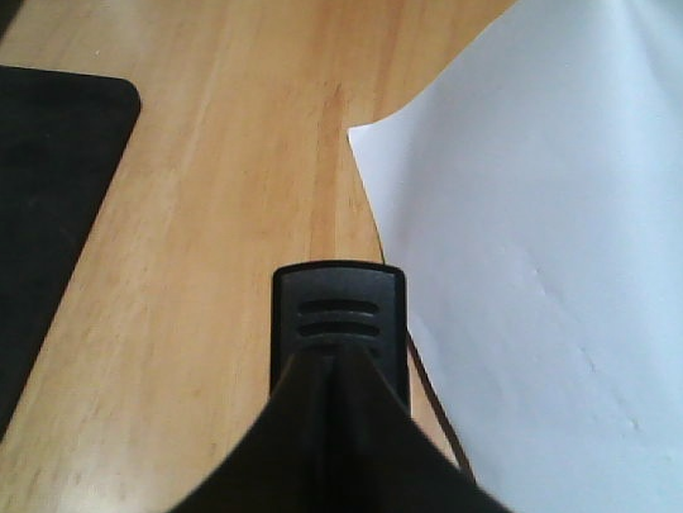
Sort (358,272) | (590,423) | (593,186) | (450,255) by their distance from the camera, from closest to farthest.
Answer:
(358,272) → (593,186) → (590,423) → (450,255)

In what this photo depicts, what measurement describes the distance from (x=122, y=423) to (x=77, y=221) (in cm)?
8.4

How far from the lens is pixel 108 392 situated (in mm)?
229

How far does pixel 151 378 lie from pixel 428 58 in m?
0.196

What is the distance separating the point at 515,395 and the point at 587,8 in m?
0.130

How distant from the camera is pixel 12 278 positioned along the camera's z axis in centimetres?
24.1

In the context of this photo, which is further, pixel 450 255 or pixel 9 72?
pixel 9 72

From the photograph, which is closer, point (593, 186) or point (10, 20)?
point (593, 186)

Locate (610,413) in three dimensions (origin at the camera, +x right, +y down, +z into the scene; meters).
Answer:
(0.082, 0.048, 0.197)

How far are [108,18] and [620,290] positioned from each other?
0.298 metres

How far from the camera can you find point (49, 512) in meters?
0.207

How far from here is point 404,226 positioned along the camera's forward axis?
26.2cm

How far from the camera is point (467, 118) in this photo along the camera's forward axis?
21.6 centimetres

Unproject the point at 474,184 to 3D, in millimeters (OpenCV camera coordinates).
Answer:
(44, -24, 211)

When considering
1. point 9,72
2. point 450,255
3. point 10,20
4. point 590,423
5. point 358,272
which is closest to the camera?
point 358,272

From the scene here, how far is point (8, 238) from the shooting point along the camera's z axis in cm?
24.9

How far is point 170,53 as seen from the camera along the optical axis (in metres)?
0.324

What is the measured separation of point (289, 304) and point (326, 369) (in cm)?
4.7

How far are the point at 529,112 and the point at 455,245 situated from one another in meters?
0.063

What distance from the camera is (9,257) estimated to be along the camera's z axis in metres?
0.245

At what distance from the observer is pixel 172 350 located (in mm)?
238

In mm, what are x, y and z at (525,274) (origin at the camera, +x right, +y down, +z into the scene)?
(58, 6, 201)

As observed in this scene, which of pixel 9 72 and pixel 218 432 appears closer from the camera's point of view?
pixel 218 432
